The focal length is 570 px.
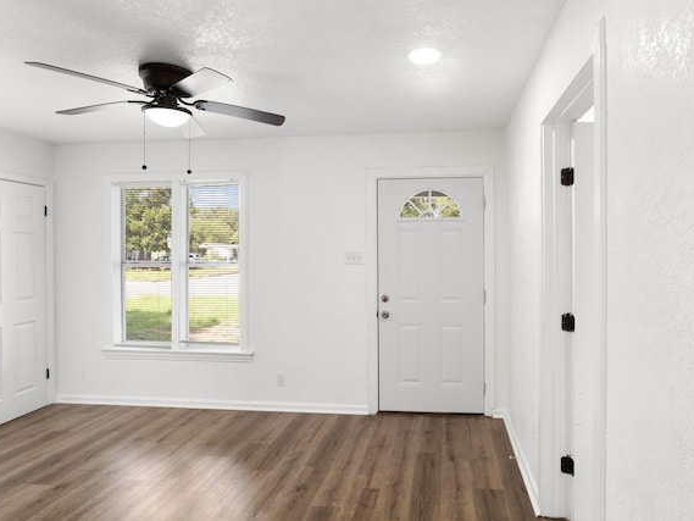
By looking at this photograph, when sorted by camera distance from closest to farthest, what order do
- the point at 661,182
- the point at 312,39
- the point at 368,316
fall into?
the point at 661,182 → the point at 312,39 → the point at 368,316

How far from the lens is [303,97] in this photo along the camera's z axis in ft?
12.3

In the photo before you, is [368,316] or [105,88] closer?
[105,88]

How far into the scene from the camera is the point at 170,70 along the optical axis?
2989 mm

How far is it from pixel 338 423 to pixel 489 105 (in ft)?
8.92

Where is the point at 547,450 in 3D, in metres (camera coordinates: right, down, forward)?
(1.02, 0.97, 2.93)

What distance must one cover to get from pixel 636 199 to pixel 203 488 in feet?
9.40

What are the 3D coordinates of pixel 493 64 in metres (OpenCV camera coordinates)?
(0.79, -1.06, 3.10)

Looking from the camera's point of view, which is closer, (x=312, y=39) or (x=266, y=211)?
(x=312, y=39)

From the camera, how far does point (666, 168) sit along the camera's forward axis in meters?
1.28

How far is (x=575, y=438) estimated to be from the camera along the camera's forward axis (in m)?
2.87

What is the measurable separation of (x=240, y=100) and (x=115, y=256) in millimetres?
2360

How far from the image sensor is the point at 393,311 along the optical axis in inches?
195

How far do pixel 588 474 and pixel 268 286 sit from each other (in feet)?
10.1

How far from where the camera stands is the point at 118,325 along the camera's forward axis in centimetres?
536

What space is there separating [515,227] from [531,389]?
4.27 feet

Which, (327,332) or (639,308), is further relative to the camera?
(327,332)

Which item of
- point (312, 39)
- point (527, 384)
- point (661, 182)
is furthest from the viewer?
point (527, 384)

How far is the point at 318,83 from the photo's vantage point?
3433 millimetres

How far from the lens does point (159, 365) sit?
5.20 metres

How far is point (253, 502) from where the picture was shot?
10.3 feet

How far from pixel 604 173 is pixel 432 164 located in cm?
320

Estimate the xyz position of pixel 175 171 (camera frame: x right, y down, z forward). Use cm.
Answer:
(-157, -81, 516)
